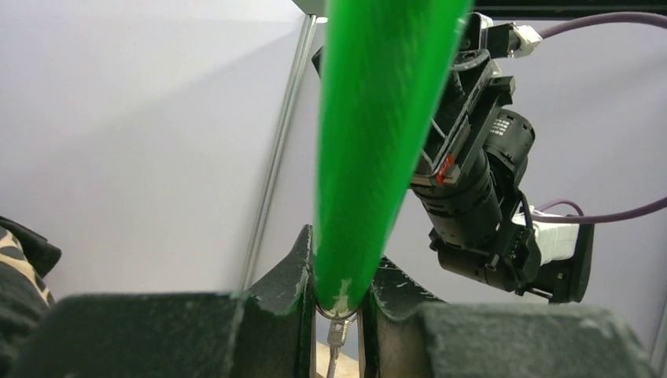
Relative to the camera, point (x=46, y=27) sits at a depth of 546 millimeters.
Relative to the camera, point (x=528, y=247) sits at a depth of 289 millimeters.
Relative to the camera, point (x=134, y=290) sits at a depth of 774 millimeters.
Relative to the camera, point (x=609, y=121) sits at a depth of 756 millimeters.
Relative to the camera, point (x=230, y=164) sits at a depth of 966 millimeters.
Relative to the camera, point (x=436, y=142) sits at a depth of 196 millimeters.
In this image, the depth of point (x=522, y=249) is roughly 289 millimeters.
